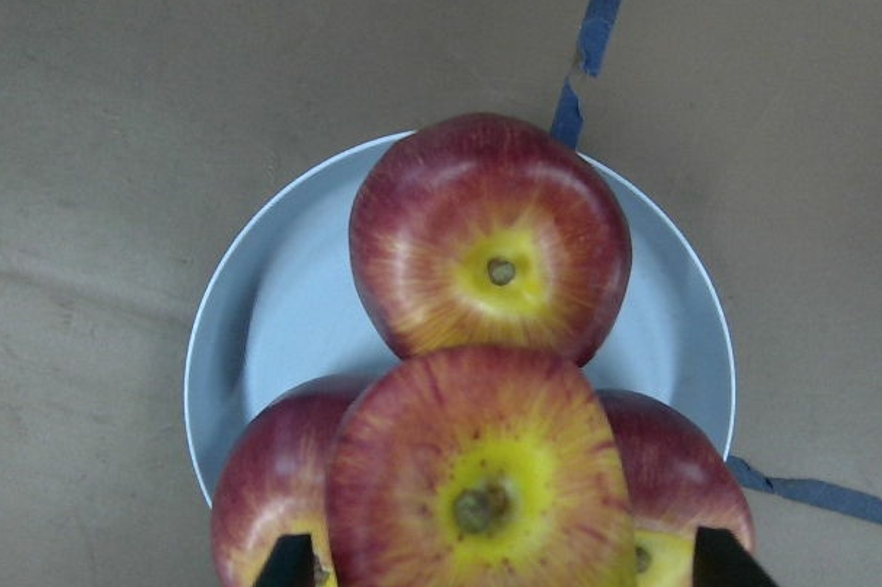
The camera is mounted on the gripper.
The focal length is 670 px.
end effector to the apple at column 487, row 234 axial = 1.1 cm
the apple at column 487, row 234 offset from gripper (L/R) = left by 0.3 cm
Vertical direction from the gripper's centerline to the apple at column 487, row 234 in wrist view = up
